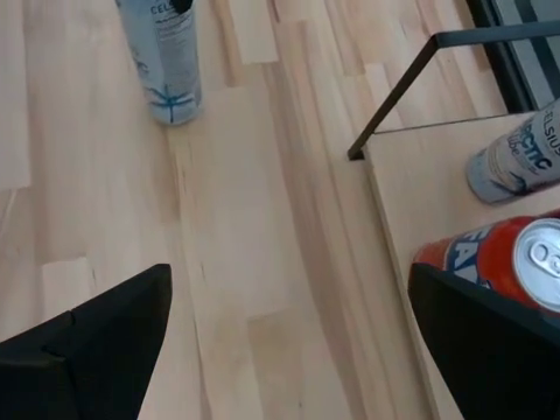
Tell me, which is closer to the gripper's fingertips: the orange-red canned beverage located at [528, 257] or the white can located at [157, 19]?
orange-red canned beverage

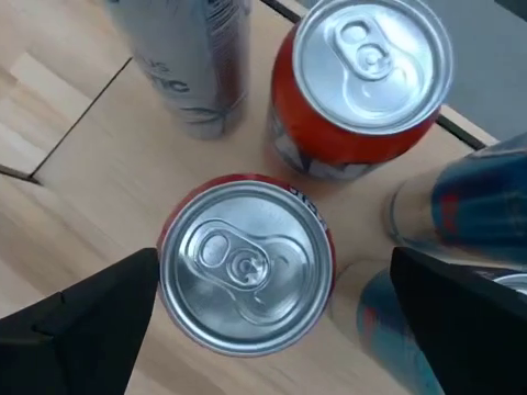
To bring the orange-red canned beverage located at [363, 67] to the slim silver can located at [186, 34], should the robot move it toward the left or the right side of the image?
left

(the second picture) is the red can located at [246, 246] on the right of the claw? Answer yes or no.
no

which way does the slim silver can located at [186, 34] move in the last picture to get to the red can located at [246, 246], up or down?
down

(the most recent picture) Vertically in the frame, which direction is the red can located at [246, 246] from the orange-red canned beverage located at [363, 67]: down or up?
down

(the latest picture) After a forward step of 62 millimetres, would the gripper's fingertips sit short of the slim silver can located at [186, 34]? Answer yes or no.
no

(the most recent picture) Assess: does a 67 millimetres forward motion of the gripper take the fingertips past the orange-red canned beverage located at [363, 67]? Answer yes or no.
yes

